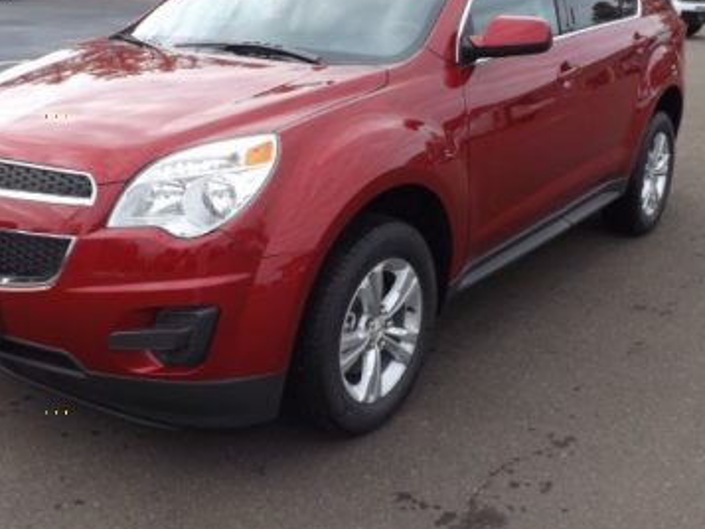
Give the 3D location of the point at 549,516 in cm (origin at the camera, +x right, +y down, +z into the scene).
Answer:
(60, 77, 290)

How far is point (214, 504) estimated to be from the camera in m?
2.86

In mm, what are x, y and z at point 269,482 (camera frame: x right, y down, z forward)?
(-273, 705, 2990)

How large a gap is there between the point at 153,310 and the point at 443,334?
186cm

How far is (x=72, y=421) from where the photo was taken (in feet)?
10.7

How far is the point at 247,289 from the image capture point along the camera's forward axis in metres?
2.65

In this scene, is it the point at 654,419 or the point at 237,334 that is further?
the point at 654,419

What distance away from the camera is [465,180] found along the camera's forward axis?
3514 mm

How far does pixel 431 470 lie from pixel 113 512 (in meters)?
1.04

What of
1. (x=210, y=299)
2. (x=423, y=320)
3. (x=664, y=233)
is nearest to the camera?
(x=210, y=299)

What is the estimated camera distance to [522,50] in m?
3.43

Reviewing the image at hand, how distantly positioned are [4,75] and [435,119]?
1766 mm

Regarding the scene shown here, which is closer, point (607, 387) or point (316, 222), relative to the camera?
point (316, 222)

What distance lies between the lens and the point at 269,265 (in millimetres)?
2673

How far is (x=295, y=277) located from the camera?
2.74 meters

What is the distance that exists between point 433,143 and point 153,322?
1.26 metres

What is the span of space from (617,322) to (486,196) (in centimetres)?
111

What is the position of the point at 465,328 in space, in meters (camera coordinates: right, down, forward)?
(0.51, 0.29, 4.25)

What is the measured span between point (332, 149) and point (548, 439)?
1323mm

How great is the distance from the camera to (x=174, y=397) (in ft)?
8.83

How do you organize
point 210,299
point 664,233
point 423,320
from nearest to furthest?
1. point 210,299
2. point 423,320
3. point 664,233

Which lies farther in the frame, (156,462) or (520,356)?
(520,356)

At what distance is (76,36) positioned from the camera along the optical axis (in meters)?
17.2
